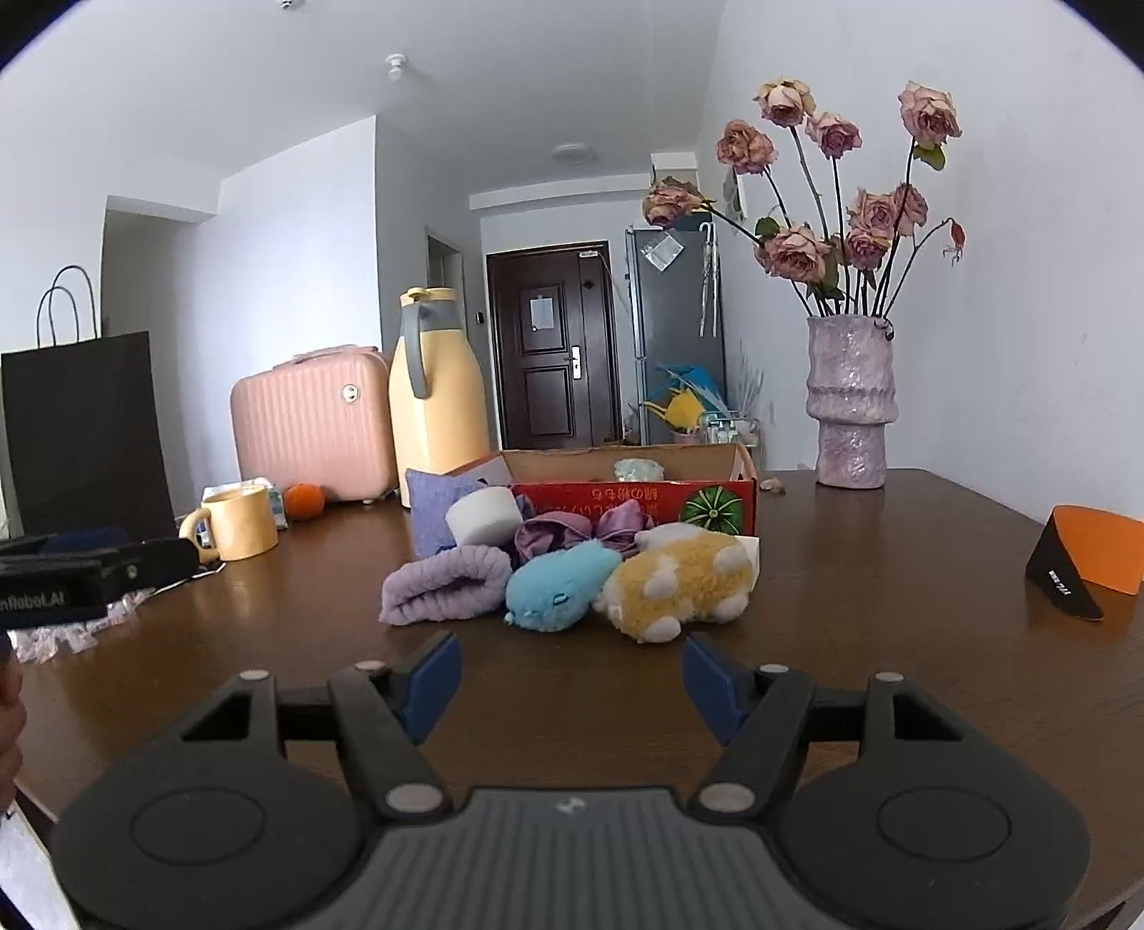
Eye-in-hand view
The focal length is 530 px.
### Should the camera pan left to bring the yellow mug to the centre of the shot?
yes

### Turned upside down by a half turn, would the image show the yellow mug in its right half?
yes

